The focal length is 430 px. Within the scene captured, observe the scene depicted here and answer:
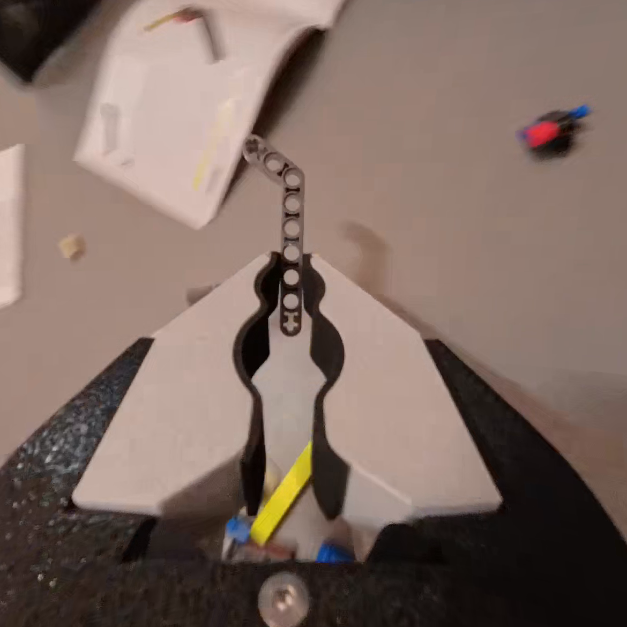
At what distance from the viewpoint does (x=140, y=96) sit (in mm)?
231

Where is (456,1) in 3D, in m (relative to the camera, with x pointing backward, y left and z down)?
(-0.221, -0.071, -0.159)

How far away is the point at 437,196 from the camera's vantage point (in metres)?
0.202

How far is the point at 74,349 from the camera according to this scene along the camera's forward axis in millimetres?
224

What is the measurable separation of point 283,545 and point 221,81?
0.221 meters

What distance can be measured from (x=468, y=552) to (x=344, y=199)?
0.175 metres

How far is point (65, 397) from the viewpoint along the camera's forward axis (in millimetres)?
219

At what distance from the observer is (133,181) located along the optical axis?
0.779 ft

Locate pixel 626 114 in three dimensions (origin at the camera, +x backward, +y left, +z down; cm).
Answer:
(-19.4, -13.4, -8.6)

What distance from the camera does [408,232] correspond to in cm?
20.2

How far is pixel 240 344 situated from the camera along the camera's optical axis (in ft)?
0.312

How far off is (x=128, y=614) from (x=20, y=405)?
0.732 ft

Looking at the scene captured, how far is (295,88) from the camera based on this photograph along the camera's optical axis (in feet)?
0.756

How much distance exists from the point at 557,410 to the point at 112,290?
21.6cm

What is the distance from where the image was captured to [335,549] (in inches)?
6.87

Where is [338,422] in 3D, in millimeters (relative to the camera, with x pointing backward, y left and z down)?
(-78, -4, 19)
